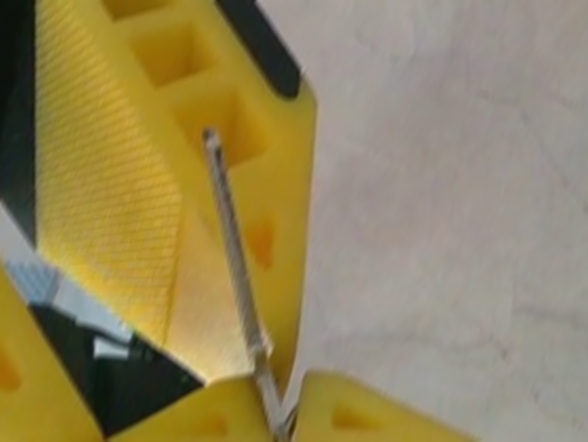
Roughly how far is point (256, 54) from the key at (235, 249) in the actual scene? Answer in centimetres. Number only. 3.1
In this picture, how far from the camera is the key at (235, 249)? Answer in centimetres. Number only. 8.8
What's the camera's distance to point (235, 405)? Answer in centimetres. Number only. 8.6
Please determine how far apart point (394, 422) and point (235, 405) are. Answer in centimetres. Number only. 1.6
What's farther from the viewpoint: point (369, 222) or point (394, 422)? point (369, 222)
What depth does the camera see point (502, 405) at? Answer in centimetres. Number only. 34.0
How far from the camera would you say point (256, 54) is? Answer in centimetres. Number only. 10.7
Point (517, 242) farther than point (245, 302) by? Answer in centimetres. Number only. 25.5
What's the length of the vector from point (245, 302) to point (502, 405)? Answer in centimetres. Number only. 27.3
